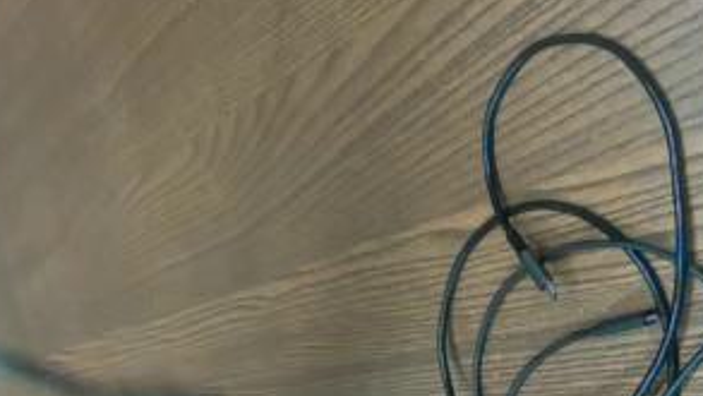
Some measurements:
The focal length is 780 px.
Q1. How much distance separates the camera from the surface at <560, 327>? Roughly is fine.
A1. 16 inches

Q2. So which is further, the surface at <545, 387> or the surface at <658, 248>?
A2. the surface at <545, 387>

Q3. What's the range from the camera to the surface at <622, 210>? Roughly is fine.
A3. 14 inches

